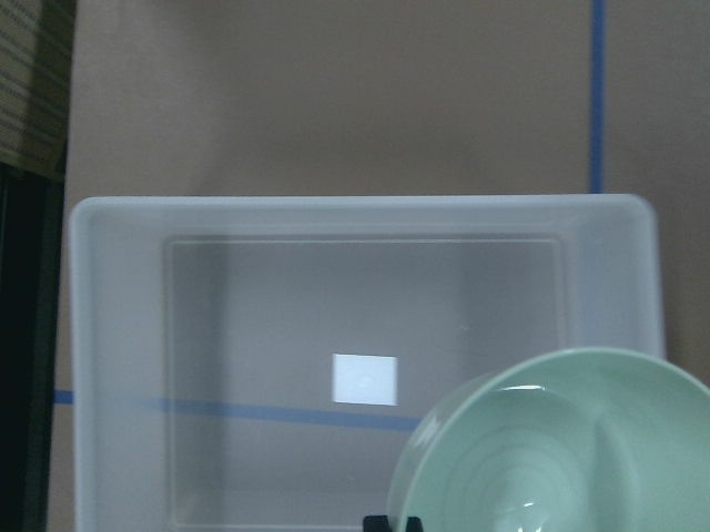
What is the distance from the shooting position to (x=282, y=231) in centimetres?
38.3

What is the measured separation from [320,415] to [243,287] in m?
0.109

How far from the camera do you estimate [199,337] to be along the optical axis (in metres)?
0.382

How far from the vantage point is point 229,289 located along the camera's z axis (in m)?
0.383

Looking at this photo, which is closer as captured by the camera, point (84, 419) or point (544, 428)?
point (544, 428)

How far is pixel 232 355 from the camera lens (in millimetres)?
381

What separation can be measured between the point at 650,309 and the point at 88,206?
325 millimetres

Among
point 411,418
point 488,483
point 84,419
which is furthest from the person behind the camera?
point 411,418

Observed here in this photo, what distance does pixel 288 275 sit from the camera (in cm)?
38.3

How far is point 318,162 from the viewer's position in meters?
0.387

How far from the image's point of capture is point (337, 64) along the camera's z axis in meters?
0.390

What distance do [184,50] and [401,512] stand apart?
36.7cm

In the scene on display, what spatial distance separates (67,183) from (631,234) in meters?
0.394

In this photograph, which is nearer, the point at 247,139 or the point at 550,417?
the point at 550,417

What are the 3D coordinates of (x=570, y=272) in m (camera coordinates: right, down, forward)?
(0.158, 0.002, 0.378)

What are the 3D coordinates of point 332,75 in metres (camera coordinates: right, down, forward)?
(-0.018, -0.146, 0.390)

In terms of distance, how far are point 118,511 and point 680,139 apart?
47.1cm

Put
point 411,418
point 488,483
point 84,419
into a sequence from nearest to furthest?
1. point 488,483
2. point 84,419
3. point 411,418

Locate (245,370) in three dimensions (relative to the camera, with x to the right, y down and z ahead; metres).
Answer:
(-0.081, 0.075, 0.380)

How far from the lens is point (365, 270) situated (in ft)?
1.252

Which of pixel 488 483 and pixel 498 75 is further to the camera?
pixel 498 75

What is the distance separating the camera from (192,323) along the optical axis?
0.383 meters

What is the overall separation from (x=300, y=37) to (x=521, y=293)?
255mm
